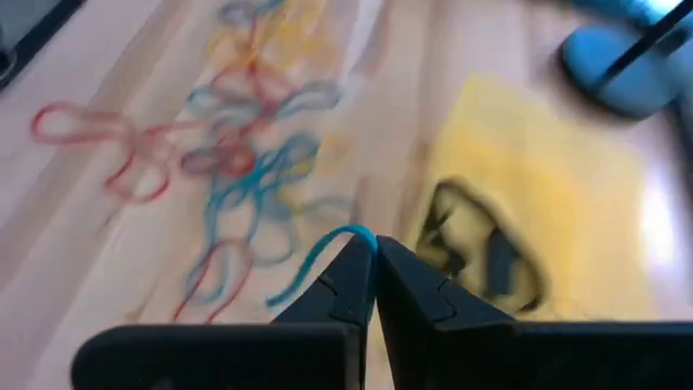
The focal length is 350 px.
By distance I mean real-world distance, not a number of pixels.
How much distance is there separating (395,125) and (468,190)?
0.330 ft

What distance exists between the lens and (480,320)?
60 millimetres

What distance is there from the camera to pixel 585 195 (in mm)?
386

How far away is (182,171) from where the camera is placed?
0.302 meters

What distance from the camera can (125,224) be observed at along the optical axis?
27.3 centimetres

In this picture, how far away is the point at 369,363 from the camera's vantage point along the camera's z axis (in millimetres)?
265

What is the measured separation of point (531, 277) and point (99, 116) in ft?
1.361

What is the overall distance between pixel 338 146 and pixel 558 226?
0.239m

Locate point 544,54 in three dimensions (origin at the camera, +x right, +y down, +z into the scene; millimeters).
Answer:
(279, -193, 489)

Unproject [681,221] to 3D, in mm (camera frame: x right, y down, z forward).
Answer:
(386, 33, 400)

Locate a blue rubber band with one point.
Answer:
(314,254)

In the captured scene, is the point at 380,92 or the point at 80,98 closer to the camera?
the point at 80,98

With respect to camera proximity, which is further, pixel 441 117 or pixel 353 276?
pixel 441 117

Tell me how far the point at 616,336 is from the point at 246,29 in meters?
0.429

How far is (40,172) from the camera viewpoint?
27.7 cm

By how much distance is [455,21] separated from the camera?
48.1cm

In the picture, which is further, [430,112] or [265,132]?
[430,112]

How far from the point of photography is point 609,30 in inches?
19.82
